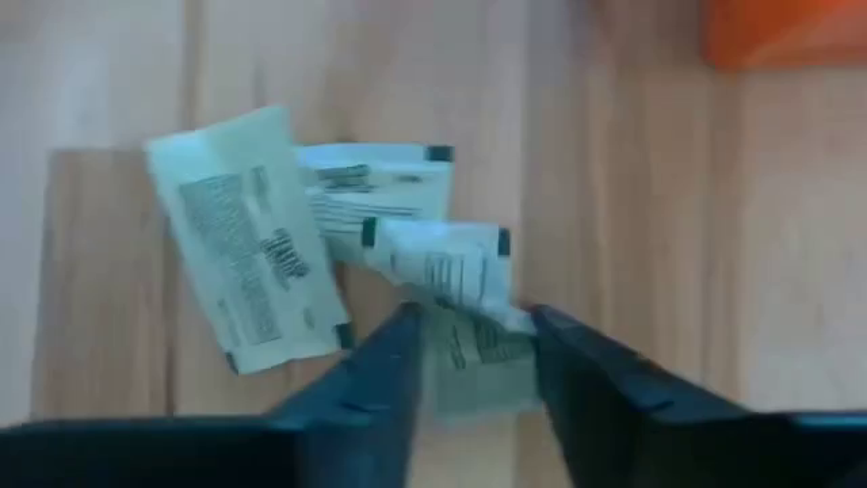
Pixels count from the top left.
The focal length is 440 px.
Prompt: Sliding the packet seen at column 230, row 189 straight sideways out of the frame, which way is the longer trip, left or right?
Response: right

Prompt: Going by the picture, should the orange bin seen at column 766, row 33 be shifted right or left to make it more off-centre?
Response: right

